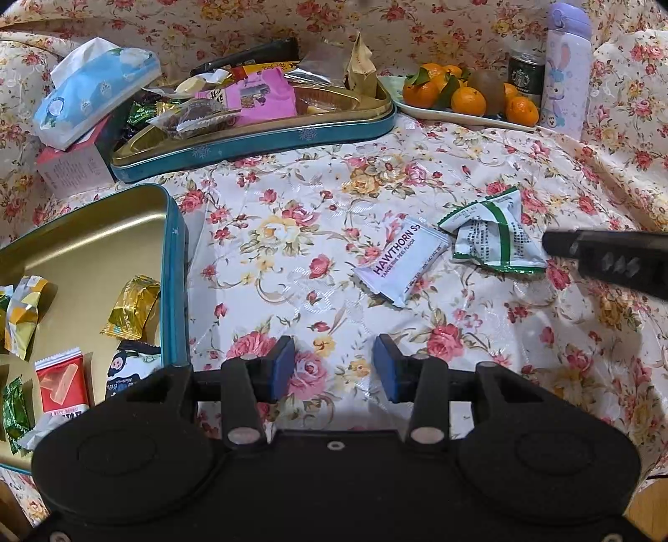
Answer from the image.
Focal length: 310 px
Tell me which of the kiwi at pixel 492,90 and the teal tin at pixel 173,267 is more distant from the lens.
kiwi
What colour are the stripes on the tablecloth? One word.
Floral
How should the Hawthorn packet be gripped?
Grip it gently across its narrow sides so the contents aren't crushed.
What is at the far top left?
A blue pack of tissues
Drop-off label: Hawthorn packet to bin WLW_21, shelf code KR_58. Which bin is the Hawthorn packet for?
The Hawthorn packet goes in bin WLW_21.
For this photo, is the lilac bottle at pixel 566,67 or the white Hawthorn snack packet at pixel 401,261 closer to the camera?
white Hawthorn snack packet
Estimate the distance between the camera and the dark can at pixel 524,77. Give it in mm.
295
